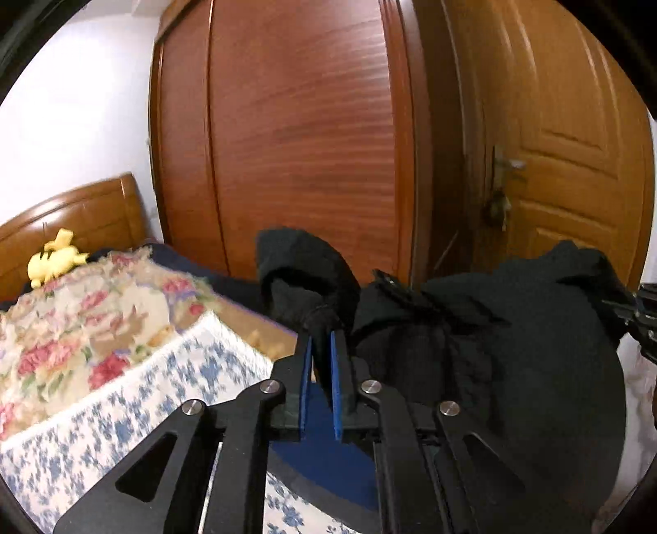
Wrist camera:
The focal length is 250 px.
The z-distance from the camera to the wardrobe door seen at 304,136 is 500 mm.
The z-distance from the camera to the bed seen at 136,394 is 342 mm.
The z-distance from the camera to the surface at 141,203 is 1293 mm.
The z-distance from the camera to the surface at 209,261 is 965 mm.
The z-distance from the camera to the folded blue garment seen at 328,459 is 202 mm.
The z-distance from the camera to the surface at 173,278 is 697 mm.
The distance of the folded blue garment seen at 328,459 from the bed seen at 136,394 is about 388 mm.
